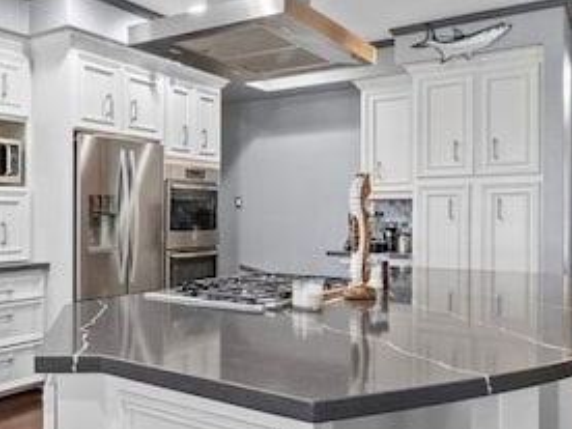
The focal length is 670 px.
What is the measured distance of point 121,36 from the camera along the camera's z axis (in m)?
4.41

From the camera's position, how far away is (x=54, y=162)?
411 centimetres

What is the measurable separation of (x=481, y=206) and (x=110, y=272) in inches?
104

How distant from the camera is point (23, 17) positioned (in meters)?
4.14

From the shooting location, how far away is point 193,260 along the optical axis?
17.0 feet

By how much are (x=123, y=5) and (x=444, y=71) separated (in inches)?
93.1

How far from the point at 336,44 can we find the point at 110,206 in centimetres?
218

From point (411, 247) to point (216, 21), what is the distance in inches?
146

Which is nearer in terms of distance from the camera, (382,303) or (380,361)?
(380,361)

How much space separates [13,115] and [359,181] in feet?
8.55

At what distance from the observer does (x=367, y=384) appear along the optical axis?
1.18 meters

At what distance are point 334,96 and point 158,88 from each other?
2.23 meters

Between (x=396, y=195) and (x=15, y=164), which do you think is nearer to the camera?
(x=15, y=164)

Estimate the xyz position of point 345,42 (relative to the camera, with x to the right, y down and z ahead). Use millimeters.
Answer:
(214, -670, 2738)

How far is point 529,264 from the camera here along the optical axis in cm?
489

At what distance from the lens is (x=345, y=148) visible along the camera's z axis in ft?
21.5

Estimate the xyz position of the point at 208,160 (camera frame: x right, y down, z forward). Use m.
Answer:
(-0.64, -0.43, 5.39)

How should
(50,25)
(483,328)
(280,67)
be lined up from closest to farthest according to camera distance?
1. (483,328)
2. (280,67)
3. (50,25)

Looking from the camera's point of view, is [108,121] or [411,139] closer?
[108,121]

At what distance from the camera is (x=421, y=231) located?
531cm

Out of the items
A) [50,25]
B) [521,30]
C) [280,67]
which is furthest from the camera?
[521,30]

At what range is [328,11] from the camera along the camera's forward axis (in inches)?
193

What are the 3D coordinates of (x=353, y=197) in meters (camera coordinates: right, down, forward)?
(0.22, -0.06, 2.42)
